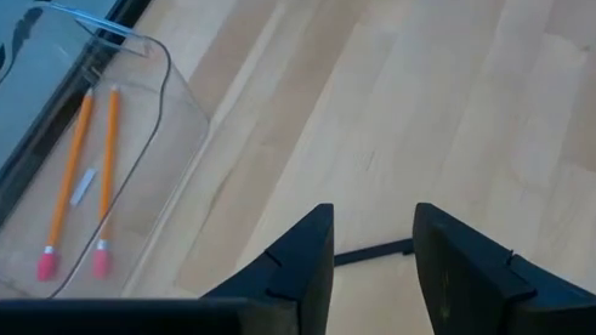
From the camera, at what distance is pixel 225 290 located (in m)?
0.064

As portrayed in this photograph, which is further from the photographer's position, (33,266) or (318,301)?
(33,266)

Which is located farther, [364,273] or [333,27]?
[333,27]

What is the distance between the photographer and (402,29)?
409 mm

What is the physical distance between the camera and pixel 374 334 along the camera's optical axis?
0.327 meters

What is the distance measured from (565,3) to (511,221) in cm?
24.7

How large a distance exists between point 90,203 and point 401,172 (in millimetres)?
308

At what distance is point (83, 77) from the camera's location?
44.9 cm

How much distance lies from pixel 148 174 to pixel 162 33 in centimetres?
16.8

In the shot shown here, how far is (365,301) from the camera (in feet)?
1.103

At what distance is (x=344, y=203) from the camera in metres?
0.365

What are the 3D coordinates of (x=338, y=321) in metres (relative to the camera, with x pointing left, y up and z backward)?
(-0.035, -0.131, -0.336)

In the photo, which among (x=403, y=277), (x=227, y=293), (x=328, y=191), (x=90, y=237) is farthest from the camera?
(x=90, y=237)

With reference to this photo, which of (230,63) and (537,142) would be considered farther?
(230,63)

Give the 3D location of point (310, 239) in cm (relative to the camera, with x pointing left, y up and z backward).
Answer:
(-0.3, -1.5, -8.2)

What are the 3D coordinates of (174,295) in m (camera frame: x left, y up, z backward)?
(0.111, -0.116, -0.370)

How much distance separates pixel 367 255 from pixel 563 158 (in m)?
0.204

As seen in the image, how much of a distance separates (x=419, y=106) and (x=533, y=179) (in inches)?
4.94

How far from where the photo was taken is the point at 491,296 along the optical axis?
59 millimetres

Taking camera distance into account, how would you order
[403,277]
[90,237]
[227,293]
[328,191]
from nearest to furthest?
1. [227,293]
2. [403,277]
3. [328,191]
4. [90,237]

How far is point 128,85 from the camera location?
44.9 centimetres

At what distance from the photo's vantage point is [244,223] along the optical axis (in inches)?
14.86

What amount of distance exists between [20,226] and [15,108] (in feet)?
0.423
